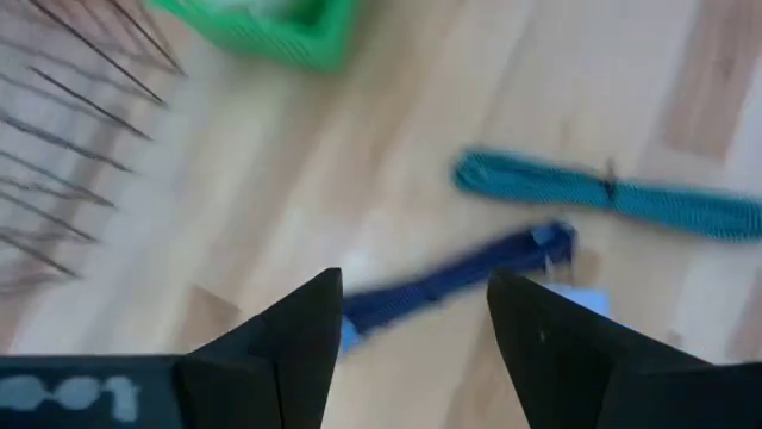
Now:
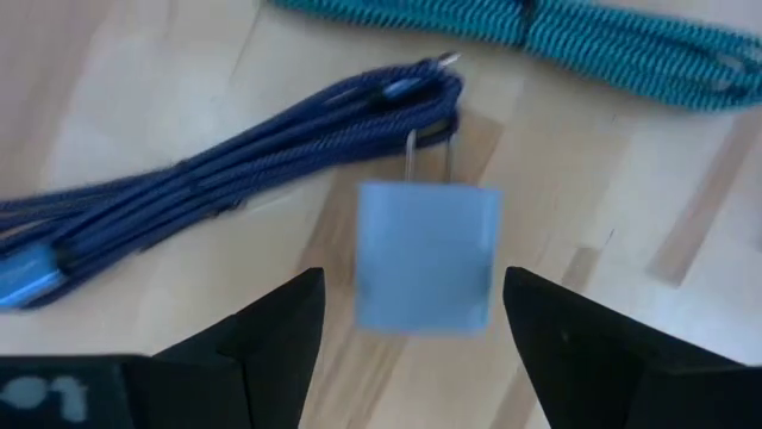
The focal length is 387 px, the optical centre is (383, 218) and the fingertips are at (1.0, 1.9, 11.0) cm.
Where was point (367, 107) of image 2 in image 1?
[521, 245]
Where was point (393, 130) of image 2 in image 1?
[538, 257]
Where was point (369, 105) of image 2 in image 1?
[523, 244]
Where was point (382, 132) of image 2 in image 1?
[532, 259]
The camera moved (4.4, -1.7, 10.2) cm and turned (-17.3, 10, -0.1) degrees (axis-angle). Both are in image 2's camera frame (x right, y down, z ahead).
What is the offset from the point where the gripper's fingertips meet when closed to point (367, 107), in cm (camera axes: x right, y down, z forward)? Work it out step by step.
Match in image 1: (521, 245)
Lens distortion: small
Corrected for the turn = (521, 245) rotated by (17.3, -10, 0.1) degrees = (451, 128)
Disparity in x = 451 − 367 = 84 px
Pixels from centre = 451 − 383 = 68 px
Depth = (focal length × move right − pixels from centre × move ahead) / disparity = (387 × 4.4 − 68 × 10.2) / 84 = (1702.8 − 693.6) / 84 = 1009.2 / 84 = 12.0 cm
Right of the camera = (x − centre x) × depth / focal length = (367 − 383) × 12.0 / 387 = -0.5 cm
Down from the camera = (y − centre y) × depth / focal length = (107 − 218) × 12.0 / 387 = -3.4 cm
Offset = (right, down, depth) − fingertips = (-0.5, -3.4, 12.0) − (1.0, 1.9, 11.0) = (-1.5, -5.3, 1.0) cm
If I closed now, would that point be between the fingertips? no
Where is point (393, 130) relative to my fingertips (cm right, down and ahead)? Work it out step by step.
Match in image 1: (538, 257)
Lens distortion: small
Corrected for the turn = (538, 257) rotated by (17.3, -10, 0.1) degrees = (465, 140)
Disparity in x = 465 − 393 = 72 px
Pixels from centre = 465 − 383 = 82 px
Depth = (focal length × move right − pixels from centre × move ahead) / disparity = (387 × 4.4 − 82 × 10.2) / 72 = (1702.8 − 836.4) / 72 = 866.4 / 72 = 12.0 cm
Right of the camera = (x − centre x) × depth / focal length = (393 − 383) × 12.0 / 387 = 0.3 cm
Down from the camera = (y − centre y) × depth / focal length = (130 − 218) × 12.0 / 387 = -2.7 cm
Offset = (right, down, depth) − fingertips = (0.3, -2.7, 12.0) − (1.0, 1.9, 11.0) = (-0.7, -4.6, 1.0) cm
If I closed now, would that point be between the fingertips? no
